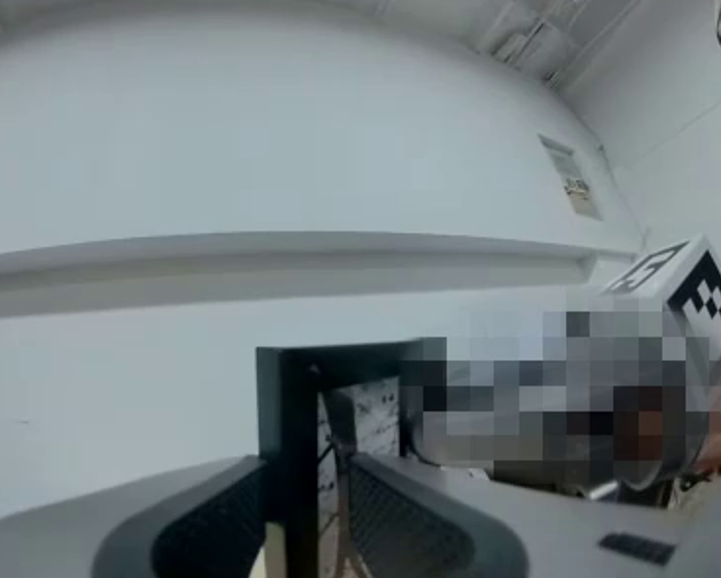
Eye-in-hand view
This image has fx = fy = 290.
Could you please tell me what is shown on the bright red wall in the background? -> The wall is white, not red.
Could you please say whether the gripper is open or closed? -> It looks partly open.
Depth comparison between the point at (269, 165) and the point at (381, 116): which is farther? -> point at (381, 116)
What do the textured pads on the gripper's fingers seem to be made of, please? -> Probably rubber or plastic.
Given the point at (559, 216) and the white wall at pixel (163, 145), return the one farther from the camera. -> point at (559, 216)
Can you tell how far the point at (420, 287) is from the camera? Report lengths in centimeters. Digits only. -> 113.0
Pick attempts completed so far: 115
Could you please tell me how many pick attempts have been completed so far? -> 115 pick attempts.
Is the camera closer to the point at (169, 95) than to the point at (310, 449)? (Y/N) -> N
